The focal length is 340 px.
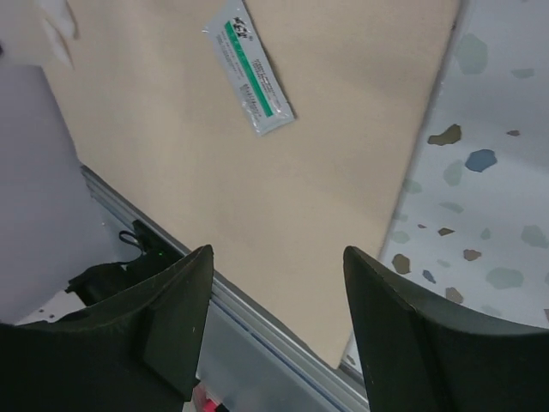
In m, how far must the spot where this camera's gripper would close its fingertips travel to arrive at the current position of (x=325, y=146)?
0.12

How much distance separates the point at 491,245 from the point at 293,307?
22.6 cm

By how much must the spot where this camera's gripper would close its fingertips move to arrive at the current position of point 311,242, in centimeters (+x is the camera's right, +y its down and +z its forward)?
(2.9, 1.0, 15.2)

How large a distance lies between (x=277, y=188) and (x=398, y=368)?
0.23 meters

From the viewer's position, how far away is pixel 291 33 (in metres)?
0.21

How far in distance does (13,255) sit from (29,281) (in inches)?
3.14

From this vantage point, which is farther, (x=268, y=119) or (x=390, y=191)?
(x=268, y=119)

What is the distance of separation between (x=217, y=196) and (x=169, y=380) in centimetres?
29.2

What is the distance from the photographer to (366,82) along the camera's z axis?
196mm

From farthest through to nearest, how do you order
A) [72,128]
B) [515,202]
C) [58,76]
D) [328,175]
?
[72,128]
[58,76]
[328,175]
[515,202]

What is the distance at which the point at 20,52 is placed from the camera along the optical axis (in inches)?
20.69

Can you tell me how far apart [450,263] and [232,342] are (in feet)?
1.44

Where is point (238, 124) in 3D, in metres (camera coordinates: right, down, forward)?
(-0.036, -0.075, 0.289)

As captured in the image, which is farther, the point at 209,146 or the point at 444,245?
the point at 209,146

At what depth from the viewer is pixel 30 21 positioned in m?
0.48

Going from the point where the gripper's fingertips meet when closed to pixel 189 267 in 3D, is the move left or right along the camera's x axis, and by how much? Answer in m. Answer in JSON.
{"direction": "left", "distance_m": 0.029}

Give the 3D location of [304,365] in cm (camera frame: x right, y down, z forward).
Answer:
(3.0, 19.7, 43.1)

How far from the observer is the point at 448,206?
20.3cm

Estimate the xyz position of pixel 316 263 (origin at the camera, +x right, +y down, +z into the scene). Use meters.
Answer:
(0.033, 0.048, 0.311)

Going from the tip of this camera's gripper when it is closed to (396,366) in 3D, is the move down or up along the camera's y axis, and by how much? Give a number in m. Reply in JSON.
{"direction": "down", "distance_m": 0.020}

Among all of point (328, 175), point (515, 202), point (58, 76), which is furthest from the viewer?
point (58, 76)

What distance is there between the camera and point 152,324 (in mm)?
78

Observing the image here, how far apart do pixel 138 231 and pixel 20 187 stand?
24.5cm

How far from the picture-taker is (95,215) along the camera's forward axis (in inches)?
29.74

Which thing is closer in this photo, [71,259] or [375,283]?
[375,283]

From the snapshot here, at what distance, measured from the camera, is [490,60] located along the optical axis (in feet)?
0.51

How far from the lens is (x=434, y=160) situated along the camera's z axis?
0.20 m
